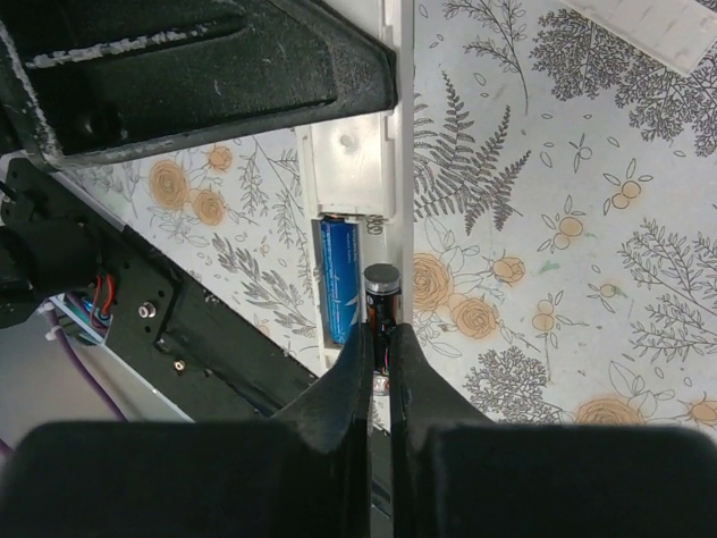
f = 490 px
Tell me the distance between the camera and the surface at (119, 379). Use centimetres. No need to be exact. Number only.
47

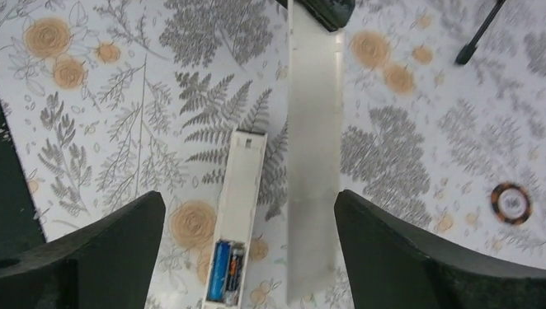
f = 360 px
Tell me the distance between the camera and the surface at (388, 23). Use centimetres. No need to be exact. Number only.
37

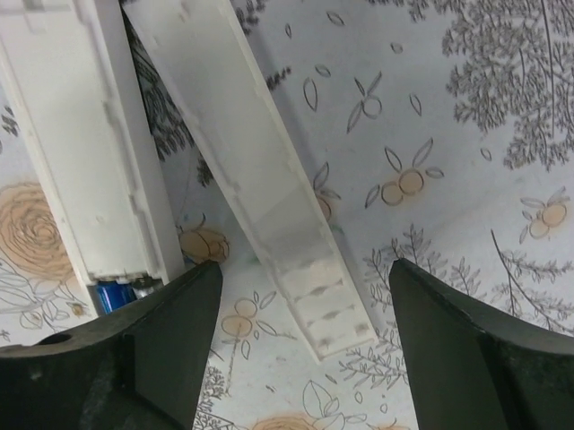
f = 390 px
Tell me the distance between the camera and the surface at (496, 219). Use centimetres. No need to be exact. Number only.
15

